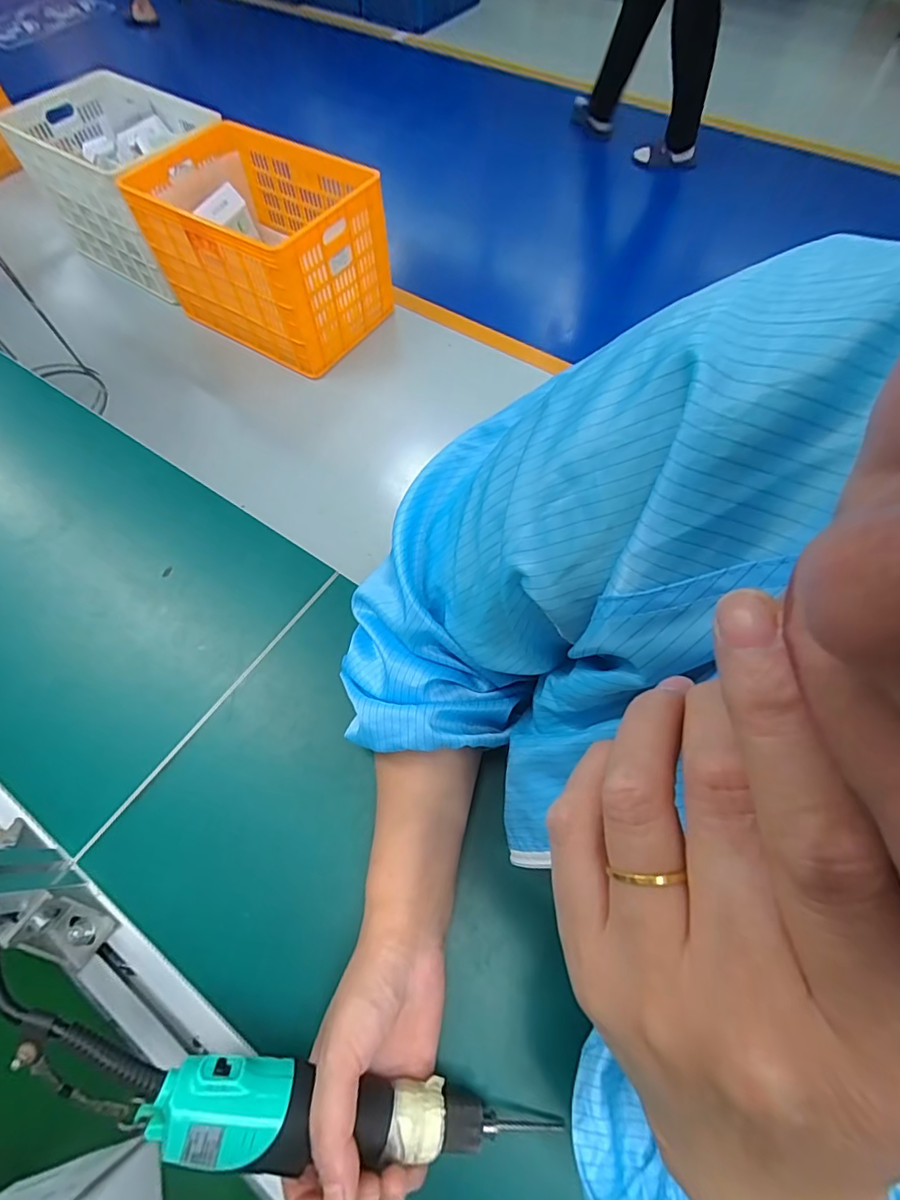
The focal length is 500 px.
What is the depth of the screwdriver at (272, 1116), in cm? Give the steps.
Edge pixels: (136, 1110), (561, 1129)
Physical span parallel to the image plane ≈ 23.4 cm
Apparent span = √((561 - 136)² + (1129 - 1110)²) = 425 px
Distance from the camera = focal length · physical span / apparent span = 500 · 23.4 / 425 = 27.5 cm
